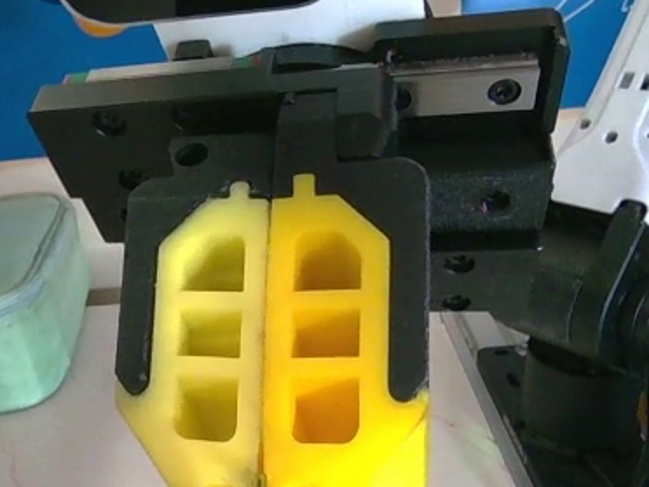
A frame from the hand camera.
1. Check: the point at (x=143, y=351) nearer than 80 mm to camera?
Nope.
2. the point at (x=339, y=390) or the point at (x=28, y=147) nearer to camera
point at (x=339, y=390)
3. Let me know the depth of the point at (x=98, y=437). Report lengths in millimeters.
445
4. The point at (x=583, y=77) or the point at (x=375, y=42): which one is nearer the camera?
point at (x=375, y=42)
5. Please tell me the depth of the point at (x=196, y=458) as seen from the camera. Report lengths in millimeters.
101
